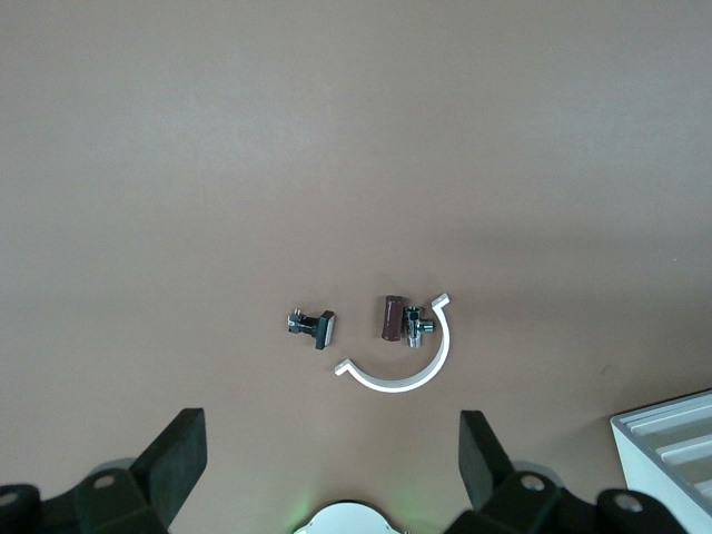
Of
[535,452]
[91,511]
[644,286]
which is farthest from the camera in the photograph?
[535,452]

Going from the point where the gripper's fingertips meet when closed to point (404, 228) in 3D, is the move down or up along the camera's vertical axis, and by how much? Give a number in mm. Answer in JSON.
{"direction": "up", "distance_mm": 123}

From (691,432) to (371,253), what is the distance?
0.539 meters

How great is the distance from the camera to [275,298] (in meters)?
0.635

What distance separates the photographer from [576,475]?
26.97 inches

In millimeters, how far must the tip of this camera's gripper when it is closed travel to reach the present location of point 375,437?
554

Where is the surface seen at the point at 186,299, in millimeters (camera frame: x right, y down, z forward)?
(-258, 42, 640)

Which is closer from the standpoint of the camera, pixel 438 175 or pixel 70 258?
pixel 438 175

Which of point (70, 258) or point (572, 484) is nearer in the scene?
point (70, 258)

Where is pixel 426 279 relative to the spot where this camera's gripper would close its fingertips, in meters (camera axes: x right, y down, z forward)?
(0.107, -0.051, 0.457)

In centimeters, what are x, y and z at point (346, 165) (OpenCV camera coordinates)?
(-1.8, -14.6, 59.0)

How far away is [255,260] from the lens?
624 millimetres

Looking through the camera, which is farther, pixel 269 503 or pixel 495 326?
pixel 269 503

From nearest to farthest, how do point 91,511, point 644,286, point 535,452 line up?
point 91,511
point 644,286
point 535,452

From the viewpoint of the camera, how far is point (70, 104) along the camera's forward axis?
583 mm

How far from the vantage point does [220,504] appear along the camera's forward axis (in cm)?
71.6

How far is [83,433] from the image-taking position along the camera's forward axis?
694 millimetres

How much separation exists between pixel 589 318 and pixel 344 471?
0.446 metres

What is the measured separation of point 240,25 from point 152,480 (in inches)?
23.18

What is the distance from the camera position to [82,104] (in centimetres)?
58.3

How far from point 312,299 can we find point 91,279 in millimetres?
331

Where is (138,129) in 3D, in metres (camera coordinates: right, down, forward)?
(-0.304, -0.196, 0.588)

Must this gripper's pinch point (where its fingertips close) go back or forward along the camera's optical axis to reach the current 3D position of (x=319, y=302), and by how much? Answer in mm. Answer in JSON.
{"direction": "forward", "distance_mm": 470}

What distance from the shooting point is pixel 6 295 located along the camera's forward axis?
647mm

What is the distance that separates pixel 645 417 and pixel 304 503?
0.550 m

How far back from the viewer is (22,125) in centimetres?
59.1

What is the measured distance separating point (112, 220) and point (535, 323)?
632 millimetres
